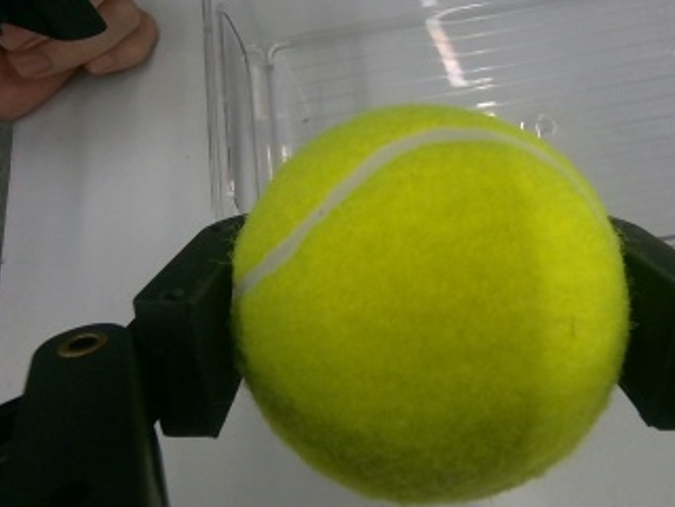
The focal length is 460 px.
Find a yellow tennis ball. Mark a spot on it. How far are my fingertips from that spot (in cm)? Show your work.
Where the fingertips would meet: pixel (419, 280), depth ≈ 11.2 cm
Yellow tennis ball: pixel (431, 311), depth ≈ 6.5 cm
Ahead = object depth − fingertip depth = 6.5 − 11.2 = -4.7 cm
Right of the fingertips ≈ -0.2 cm
Down from the fingertips ≈ 0.2 cm
Straight-line distance = √(ahead² + right² + down²) = √((-4.7)² + (-0.2)² + 0.2²) = 4.7 cm
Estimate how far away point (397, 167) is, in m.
0.071
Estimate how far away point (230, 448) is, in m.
0.195
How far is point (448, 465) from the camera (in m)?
0.066
